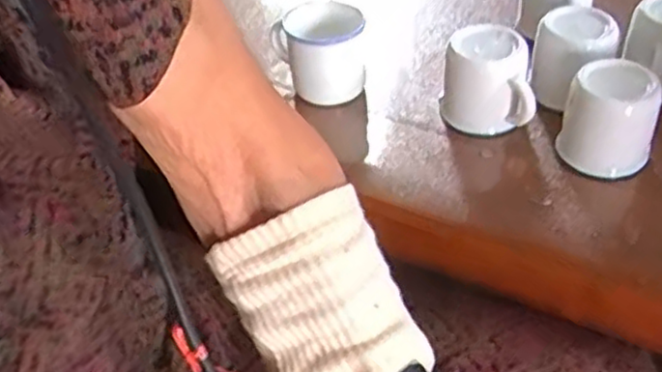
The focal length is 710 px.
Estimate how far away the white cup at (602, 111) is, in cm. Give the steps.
Edges: (624, 59), (593, 178)
Actual size ~ 7.3 cm
Size in the image = sqrt((624 - 593)**2 + (178 - 59)**2) = 123 px
Distance = focal length * actual size / size in the image = 710 * 7.3 / 123 = 42.1 cm
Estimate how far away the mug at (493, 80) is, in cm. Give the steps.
Edges: (487, 23), (487, 136)
Actual size ~ 7.2 cm
Size in the image = 136 - 23 = 113 px
Distance = focal length * actual size / size in the image = 710 * 7.2 / 113 = 45.2 cm
